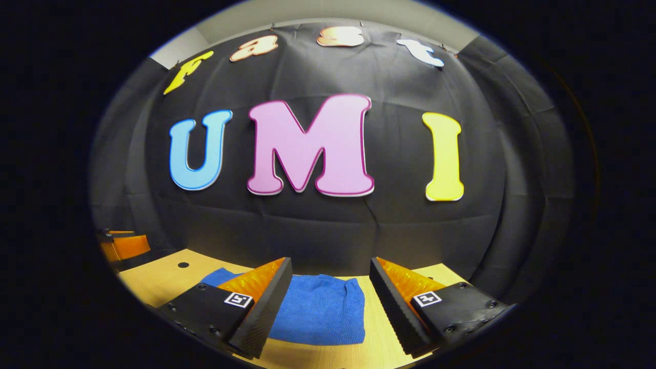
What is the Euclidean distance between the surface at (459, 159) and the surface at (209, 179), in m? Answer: 0.809 m.
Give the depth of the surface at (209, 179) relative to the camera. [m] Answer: 0.415 m.
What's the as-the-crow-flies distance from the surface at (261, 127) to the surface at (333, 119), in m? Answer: 0.201 m.
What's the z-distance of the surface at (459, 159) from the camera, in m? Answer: 0.402 m.
